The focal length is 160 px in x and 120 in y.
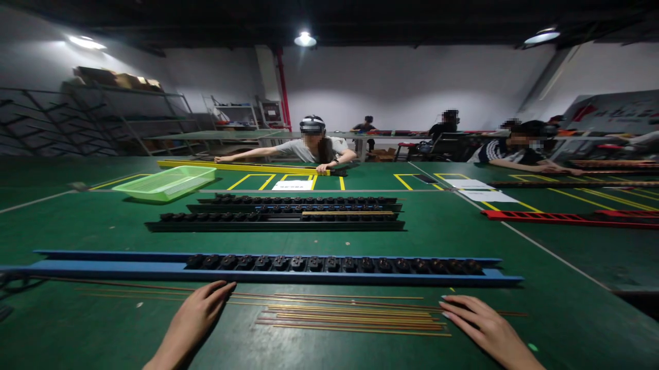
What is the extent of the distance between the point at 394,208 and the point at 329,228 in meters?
0.30

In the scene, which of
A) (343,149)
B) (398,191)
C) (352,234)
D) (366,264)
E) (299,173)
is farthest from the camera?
(343,149)

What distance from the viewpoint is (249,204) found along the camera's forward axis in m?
0.69

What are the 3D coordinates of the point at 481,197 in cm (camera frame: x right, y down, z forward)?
(77.6, 9.6, 84.0)

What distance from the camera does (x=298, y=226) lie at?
1.820ft

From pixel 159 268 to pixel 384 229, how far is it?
63.6cm

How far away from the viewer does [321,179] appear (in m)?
1.09

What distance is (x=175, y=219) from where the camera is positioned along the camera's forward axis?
577 mm

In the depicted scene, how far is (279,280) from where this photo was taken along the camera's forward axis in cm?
38.3

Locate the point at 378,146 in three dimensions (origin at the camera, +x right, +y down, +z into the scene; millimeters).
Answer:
(1157, -1271, 4120)

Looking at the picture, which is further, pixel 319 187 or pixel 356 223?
pixel 319 187

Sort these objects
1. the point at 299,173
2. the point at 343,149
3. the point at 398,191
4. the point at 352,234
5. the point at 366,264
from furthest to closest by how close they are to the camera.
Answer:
the point at 343,149
the point at 299,173
the point at 398,191
the point at 352,234
the point at 366,264

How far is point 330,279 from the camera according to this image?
37.5cm

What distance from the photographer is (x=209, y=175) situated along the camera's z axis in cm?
99.8

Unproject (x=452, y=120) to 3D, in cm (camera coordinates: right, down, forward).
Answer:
(251.7, -179.4, 338.8)

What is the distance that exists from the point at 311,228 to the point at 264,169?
74.2 centimetres

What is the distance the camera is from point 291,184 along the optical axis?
3.168 feet

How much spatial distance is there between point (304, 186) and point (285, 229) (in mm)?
431

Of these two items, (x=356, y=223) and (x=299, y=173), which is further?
(x=299, y=173)

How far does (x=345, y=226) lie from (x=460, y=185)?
0.90 m

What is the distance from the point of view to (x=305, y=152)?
140.1cm

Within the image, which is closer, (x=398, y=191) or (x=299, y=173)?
(x=398, y=191)

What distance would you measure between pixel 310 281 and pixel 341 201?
371 millimetres
